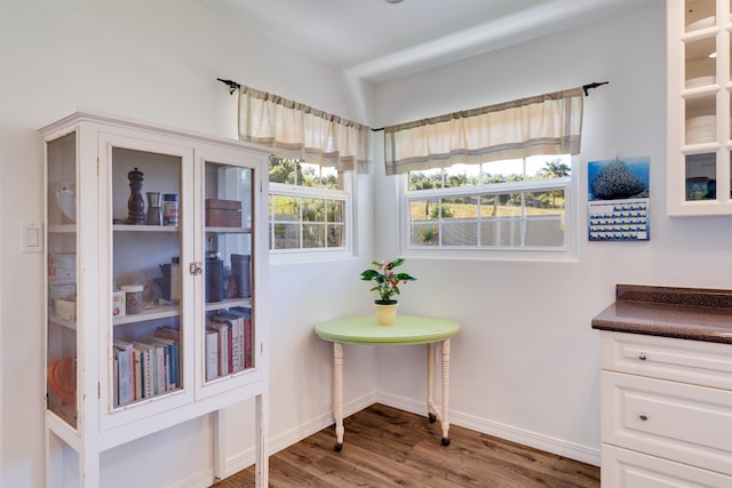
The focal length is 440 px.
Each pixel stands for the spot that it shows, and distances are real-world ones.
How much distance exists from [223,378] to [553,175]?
2.10 metres

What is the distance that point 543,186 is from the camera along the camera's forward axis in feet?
8.61

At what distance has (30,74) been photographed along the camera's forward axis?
5.51 feet

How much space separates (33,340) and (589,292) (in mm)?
2616

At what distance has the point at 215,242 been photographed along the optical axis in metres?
1.91

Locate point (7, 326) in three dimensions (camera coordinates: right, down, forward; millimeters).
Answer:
(-1325, 304, 1629)

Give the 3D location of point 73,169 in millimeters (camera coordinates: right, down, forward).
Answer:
(-1012, -258, 1527)

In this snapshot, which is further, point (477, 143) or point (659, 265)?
point (477, 143)

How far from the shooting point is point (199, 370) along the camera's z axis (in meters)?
1.82

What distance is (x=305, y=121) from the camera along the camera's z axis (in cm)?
271

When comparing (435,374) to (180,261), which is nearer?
(180,261)

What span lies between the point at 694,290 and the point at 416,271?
1.58 m

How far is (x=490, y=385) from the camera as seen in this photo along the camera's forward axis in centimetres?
280

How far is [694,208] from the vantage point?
6.18 feet

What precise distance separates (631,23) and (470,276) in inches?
64.2

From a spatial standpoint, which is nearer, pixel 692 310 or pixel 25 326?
pixel 25 326

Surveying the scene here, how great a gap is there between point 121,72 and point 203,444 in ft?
5.94

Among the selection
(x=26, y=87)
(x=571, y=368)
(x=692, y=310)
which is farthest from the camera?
(x=571, y=368)

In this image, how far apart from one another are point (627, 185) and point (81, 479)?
8.74ft

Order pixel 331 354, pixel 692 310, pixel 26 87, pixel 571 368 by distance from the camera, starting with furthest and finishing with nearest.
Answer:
pixel 331 354
pixel 571 368
pixel 692 310
pixel 26 87

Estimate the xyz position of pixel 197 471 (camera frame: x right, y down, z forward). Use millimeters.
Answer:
(-844, 1138, 2205)

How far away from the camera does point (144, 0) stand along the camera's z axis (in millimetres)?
2014

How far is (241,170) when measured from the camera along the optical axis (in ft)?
6.58
